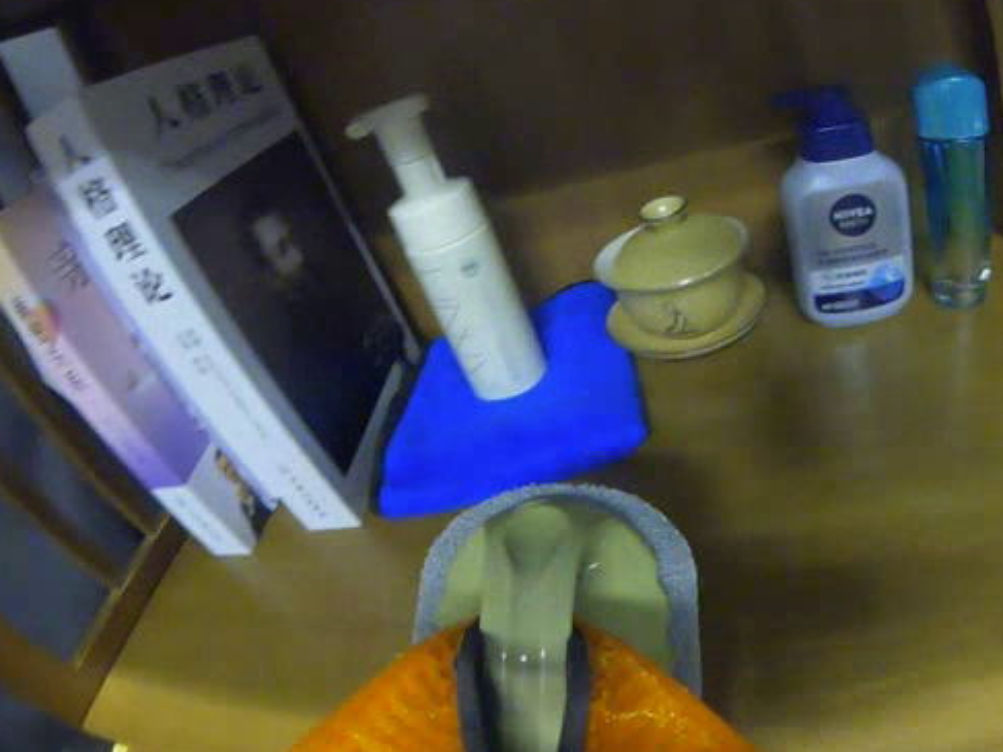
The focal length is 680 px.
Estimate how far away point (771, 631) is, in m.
0.207
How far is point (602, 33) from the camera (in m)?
0.333
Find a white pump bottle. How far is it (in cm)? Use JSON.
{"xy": [435, 215], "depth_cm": 30.5}
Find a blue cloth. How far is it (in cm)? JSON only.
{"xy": [472, 448], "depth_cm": 31.7}
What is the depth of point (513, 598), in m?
0.135
